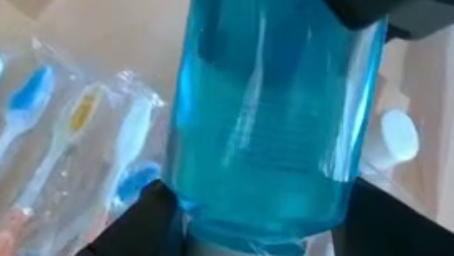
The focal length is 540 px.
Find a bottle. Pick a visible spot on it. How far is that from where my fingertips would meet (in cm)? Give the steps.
Where the fingertips would meet: pixel (265, 195), depth ≈ 10.9 cm
Bottle: pixel (278, 68), depth ≈ 8.2 cm
Ahead = object depth − fingertip depth = 8.2 − 10.9 = -2.7 cm
Right of the fingertips ≈ -0.1 cm
Down from the fingertips ≈ -2.4 cm
Total distance = √(ahead² + right² + down²) = √((-2.7)² + (-0.1)² + (-2.4)²) = 3.6 cm
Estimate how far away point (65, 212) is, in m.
0.22
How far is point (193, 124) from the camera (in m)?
0.09
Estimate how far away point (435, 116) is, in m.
0.38
